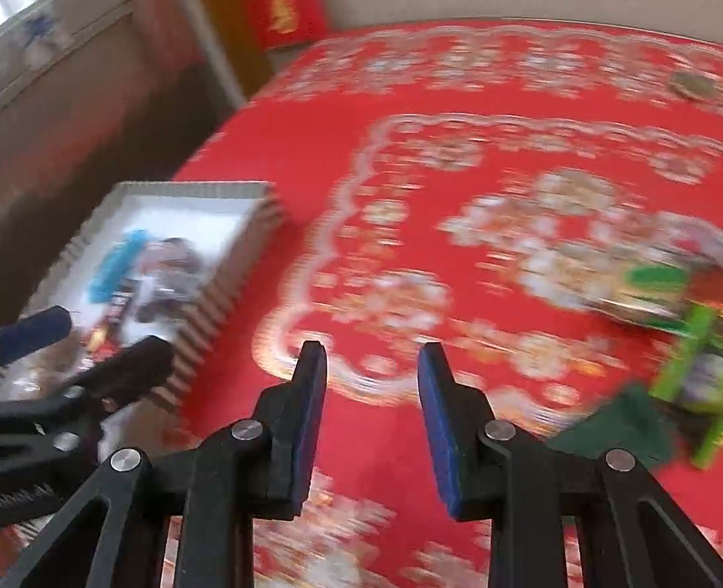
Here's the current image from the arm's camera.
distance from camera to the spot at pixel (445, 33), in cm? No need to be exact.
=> 49 cm
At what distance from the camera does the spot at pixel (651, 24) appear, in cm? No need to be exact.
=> 39 cm
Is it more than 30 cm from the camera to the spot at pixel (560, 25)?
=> yes
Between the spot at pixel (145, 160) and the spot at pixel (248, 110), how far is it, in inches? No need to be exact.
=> 10 in
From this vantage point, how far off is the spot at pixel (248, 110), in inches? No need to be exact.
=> 19 in
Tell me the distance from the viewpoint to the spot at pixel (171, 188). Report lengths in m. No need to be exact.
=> 0.35 m
